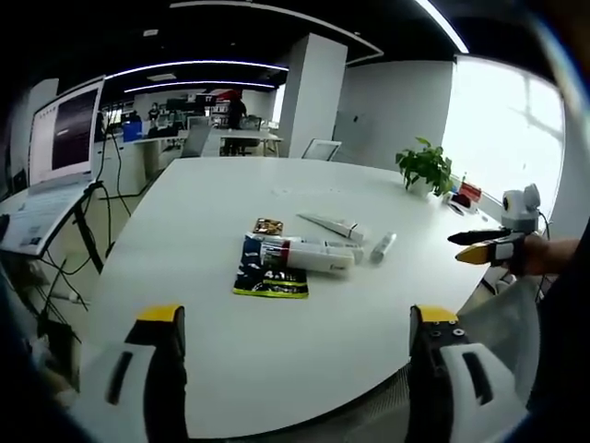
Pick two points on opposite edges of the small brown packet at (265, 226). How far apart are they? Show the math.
True span ≈ 6.4 cm
Edges: (255, 225), (282, 229)
Span in pixels = sqrt((282 - 255)^2 + (229 - 225)^2) = 27 px
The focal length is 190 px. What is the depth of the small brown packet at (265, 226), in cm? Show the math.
Depth = focal length * true span / span in pixels = 190 * 6.4 / 27 = 45.0 cm
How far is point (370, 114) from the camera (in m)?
2.89
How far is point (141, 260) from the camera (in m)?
0.27
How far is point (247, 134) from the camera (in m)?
2.62
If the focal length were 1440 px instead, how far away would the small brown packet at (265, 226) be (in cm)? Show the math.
Depth = focal length * true span / span in pixels = 1440 * 6.4 / 27 = 341.3 cm
